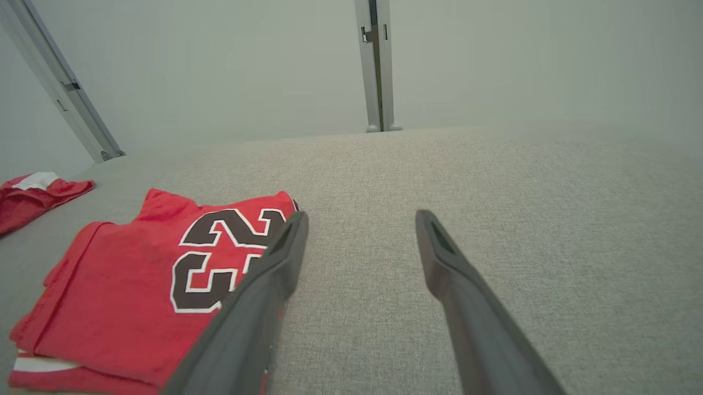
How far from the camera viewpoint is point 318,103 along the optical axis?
2.715 ft

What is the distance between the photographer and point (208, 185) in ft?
1.229

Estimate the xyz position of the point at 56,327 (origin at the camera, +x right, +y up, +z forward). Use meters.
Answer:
(-0.226, -0.100, 0.195)

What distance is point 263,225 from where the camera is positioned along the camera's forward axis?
22.4 cm

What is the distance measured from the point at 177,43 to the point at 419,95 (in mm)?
722

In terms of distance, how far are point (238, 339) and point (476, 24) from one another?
81.2 centimetres

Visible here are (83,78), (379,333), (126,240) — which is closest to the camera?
(379,333)

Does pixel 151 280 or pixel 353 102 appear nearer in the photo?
pixel 151 280

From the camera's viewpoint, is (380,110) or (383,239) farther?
(380,110)

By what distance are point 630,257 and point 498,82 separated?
64.7 cm

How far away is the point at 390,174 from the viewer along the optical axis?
33.2 cm

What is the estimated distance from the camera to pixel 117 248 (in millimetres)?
227

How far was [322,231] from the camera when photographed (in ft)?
0.874

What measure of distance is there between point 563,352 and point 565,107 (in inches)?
31.26

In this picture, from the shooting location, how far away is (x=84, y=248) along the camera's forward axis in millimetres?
231

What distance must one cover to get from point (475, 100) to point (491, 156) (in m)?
0.489

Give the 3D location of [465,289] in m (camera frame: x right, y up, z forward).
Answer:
(0.031, -0.025, 0.074)

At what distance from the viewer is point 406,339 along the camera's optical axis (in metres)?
0.179

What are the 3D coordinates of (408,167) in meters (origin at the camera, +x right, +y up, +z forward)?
(0.072, 0.038, 0.341)

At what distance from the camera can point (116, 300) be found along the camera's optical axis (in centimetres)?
20.3

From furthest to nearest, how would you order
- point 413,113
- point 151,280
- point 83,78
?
point 83,78
point 413,113
point 151,280

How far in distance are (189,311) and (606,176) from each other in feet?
1.347

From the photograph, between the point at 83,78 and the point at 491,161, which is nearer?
the point at 491,161
